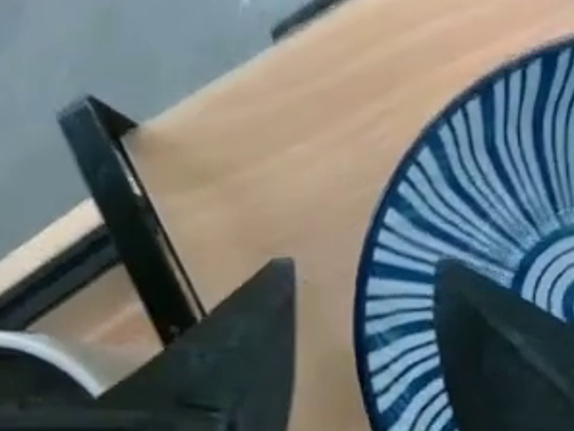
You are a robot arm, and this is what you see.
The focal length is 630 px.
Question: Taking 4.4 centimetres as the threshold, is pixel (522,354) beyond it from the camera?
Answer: yes

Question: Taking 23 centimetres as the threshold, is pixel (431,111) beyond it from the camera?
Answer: no

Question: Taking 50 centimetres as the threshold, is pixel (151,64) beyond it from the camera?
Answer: yes

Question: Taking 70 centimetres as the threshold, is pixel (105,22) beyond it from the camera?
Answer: yes

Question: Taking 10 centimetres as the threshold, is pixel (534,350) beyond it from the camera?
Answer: no

